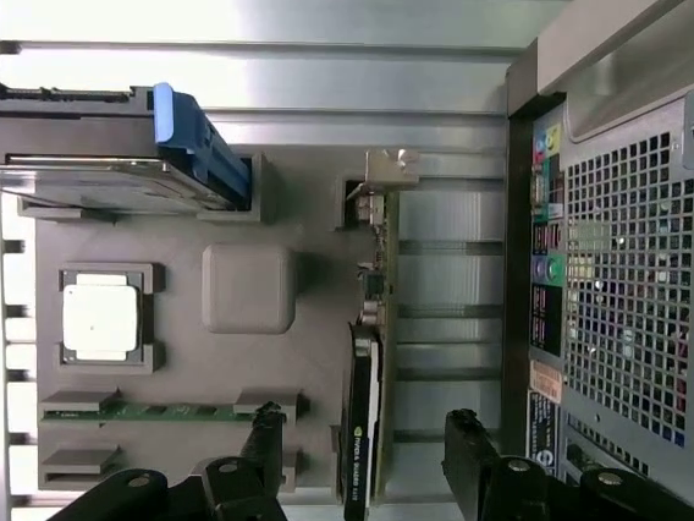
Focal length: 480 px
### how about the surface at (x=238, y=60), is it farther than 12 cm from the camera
yes

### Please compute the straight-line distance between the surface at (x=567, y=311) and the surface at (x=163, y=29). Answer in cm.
28.3 cm

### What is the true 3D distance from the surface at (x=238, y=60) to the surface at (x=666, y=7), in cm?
22.2 cm

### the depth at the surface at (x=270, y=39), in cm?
29.6 cm

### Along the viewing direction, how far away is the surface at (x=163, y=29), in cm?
29.4 cm

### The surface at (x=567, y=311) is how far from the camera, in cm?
24.3 cm

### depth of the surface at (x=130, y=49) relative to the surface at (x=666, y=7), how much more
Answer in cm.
13.6 cm

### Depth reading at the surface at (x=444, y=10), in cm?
30.0 cm

